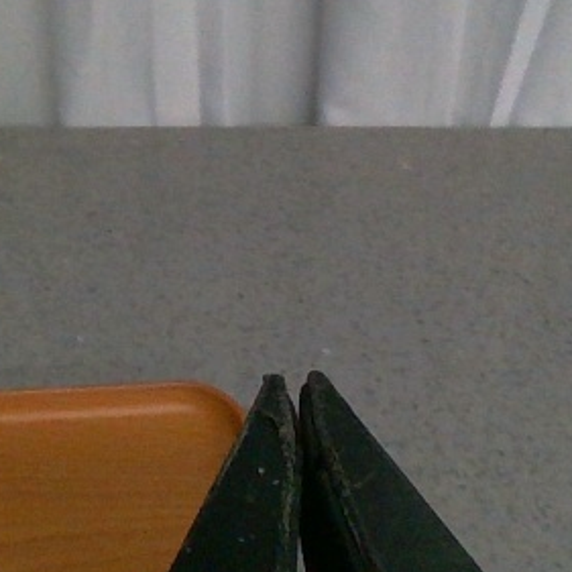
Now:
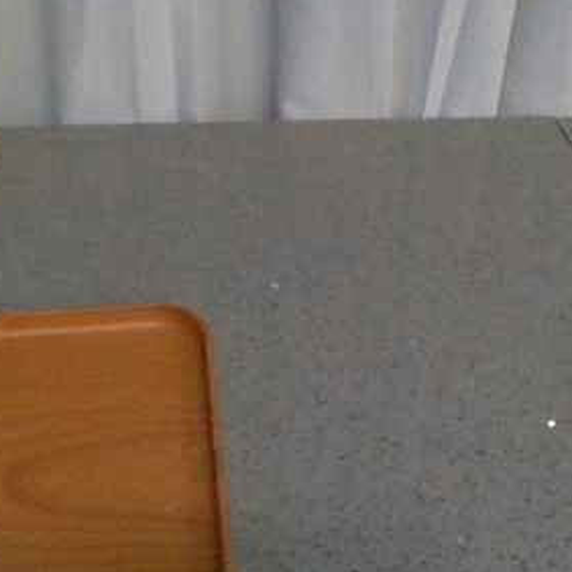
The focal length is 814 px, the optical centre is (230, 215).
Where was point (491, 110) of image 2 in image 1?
[571, 118]
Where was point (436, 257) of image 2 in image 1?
[523, 315]
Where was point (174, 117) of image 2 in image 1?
[196, 119]
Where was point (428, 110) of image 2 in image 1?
[497, 117]
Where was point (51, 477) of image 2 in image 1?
out of view
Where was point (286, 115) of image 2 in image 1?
[327, 119]
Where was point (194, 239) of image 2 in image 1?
[225, 284]
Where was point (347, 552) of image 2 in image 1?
out of view
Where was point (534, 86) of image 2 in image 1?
out of view
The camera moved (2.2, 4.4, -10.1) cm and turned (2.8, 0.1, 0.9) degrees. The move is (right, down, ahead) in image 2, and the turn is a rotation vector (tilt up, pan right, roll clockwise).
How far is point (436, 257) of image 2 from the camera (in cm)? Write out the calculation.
In image 1: (523, 315)
Lens distortion: small
Corrected for the turn = (523, 315) rotated by (-2.8, -0.1, -0.9) degrees = (525, 351)
Shift in y = 351 - 257 = 94 px
Pixels from centre = 351 - 215 = 136 px
Depth = (focal length · move down - pixels from centre · move ahead) / shift = (814 · 4.4 - 136 · (-10.1)) / 94 = (3581.6 - (-1373.6)) / 94 = 4955.2 / 94 = 52.7 cm
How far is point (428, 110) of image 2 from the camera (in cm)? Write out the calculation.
In image 1: (497, 117)
Lens distortion: small
Corrected for the turn = (497, 117) rotated by (-2.8, -0.1, -0.9) degrees = (493, 153)
Shift in x = 493 - 428 = 65 px
Pixels from centre = 493 - 230 = 263 px
Depth = (focal length · move right - pixels from centre · move ahead) / shift = (814 · 2.2 - 263 · (-10.1)) / 65 = (1790.8 - (-2656.3)) / 65 = 4447.1 / 65 = 68.4 cm
